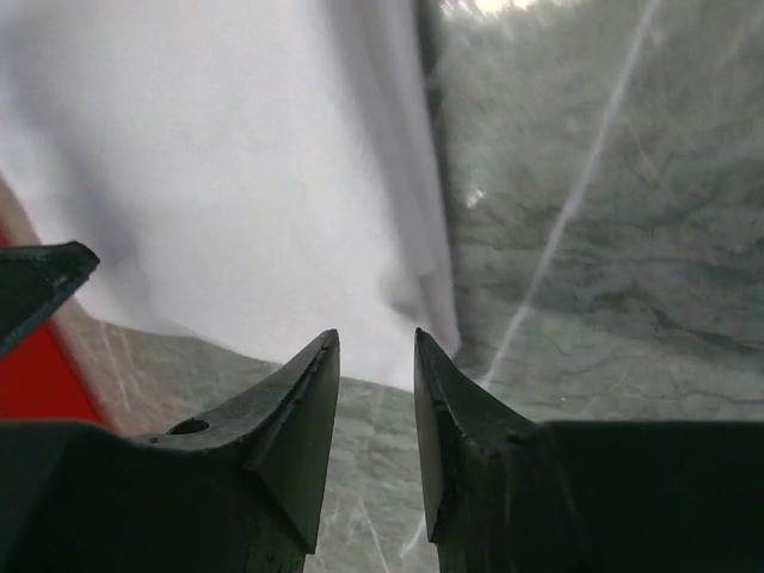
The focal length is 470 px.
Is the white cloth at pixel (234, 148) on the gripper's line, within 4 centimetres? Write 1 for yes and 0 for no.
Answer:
0
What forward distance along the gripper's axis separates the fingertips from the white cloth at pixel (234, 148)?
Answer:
about 2.8 inches
